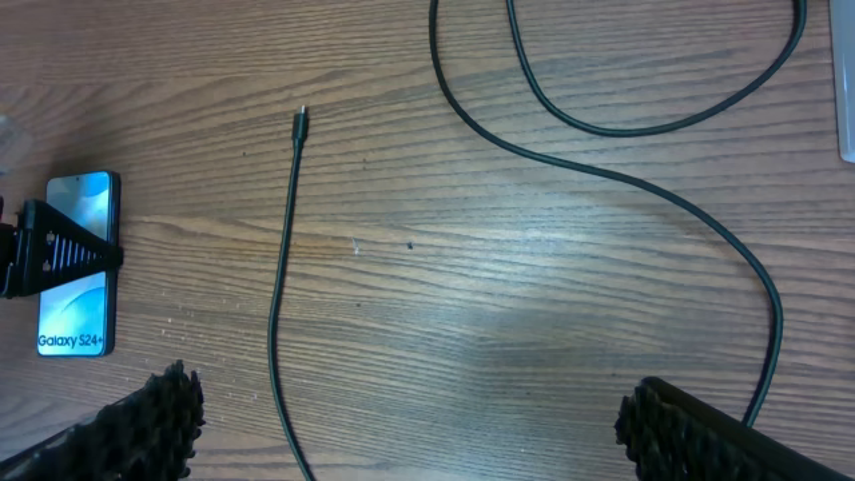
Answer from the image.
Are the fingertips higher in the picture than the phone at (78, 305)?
No.

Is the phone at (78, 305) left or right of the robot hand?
Left for the phone at (78, 305).

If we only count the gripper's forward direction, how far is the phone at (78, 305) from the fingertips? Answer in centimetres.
Approx. 23.1 centimetres.

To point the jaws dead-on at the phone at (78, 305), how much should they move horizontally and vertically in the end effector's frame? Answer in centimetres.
Move the gripper 29.2 centimetres to the left and 13.0 centimetres down.

